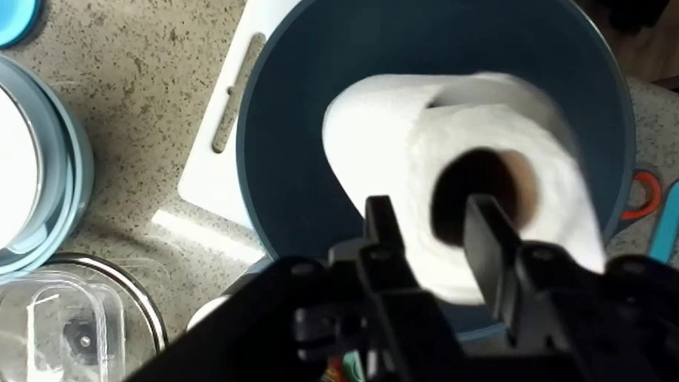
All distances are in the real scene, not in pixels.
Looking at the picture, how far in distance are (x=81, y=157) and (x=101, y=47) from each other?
0.15 metres

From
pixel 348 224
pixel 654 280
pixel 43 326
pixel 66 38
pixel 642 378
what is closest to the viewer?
pixel 642 378

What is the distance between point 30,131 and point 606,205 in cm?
45.1

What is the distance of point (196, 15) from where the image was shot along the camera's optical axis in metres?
0.55

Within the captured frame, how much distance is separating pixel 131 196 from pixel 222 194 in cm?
10.2

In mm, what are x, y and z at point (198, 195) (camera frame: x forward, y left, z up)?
(565, 147, -5)

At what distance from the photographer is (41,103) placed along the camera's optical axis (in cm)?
46.8

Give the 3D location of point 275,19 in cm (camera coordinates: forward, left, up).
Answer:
(54.0, 6.5, 17.2)

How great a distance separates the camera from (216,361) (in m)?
0.09

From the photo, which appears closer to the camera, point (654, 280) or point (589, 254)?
point (654, 280)

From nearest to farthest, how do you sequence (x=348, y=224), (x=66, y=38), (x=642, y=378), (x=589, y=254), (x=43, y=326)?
(x=642, y=378)
(x=589, y=254)
(x=348, y=224)
(x=43, y=326)
(x=66, y=38)

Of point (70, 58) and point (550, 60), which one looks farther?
point (70, 58)

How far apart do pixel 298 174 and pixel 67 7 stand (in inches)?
12.79

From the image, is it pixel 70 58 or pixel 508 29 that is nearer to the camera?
pixel 508 29

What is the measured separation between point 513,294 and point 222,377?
8.0 centimetres

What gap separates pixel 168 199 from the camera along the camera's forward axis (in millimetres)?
571

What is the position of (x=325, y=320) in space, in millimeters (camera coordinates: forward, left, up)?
(118, 3, -28)

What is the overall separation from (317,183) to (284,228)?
0.193ft

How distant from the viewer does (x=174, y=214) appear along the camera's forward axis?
0.57 metres

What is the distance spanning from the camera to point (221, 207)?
563 millimetres

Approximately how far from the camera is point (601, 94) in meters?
0.41

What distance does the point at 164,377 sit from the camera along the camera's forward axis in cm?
8.8

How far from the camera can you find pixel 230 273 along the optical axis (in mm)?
570
